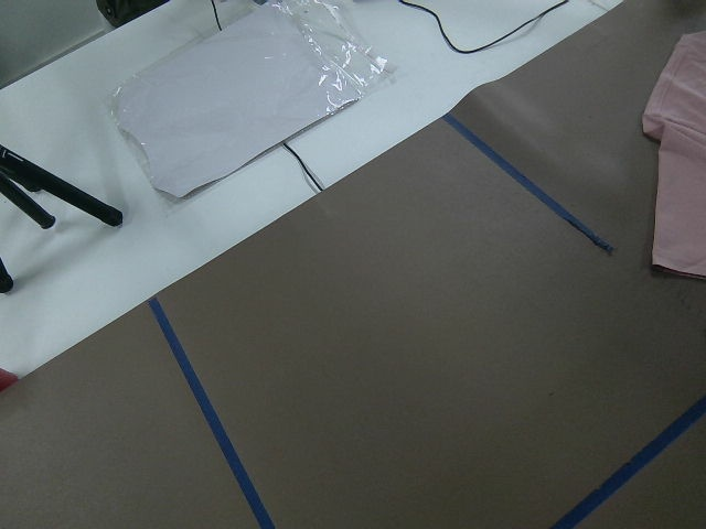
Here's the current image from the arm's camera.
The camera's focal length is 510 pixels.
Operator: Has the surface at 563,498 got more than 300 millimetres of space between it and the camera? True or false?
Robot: True
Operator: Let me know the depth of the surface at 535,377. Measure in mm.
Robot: 455 millimetres
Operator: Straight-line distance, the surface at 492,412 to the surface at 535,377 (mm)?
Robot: 51 millimetres
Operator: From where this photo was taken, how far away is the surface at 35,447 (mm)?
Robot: 490 millimetres
